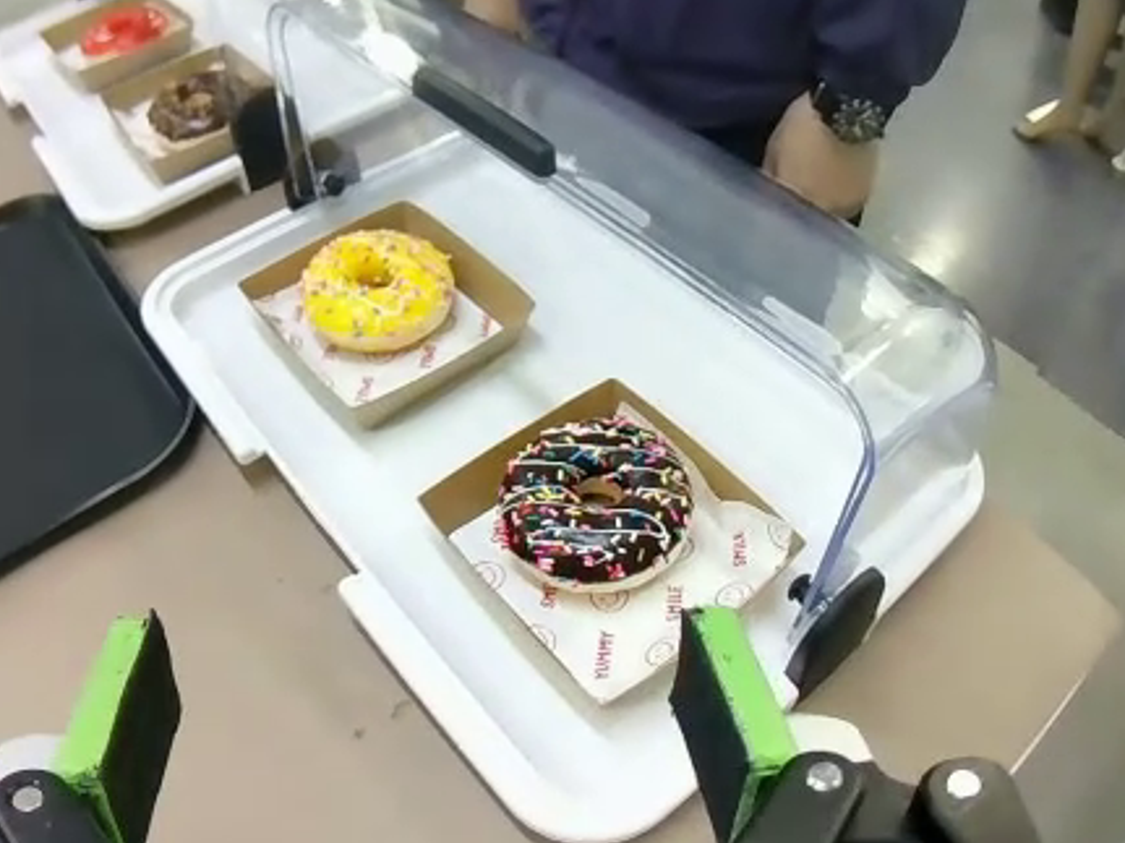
Please work out how wide the yellow donut is. (in metres) Just the number.
0.091

i need the depth for the yellow donut
(in metres) Just the number.
0.585

